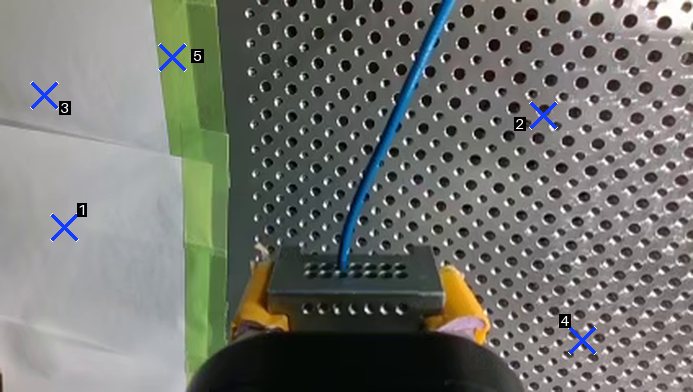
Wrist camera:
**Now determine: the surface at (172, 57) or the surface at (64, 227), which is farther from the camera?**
surface at (64, 227)

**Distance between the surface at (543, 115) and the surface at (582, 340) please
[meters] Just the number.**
0.195

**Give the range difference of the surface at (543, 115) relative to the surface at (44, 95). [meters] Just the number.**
-0.068

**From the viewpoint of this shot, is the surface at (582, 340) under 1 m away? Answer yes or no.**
yes

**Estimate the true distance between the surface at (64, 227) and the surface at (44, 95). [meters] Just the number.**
0.128

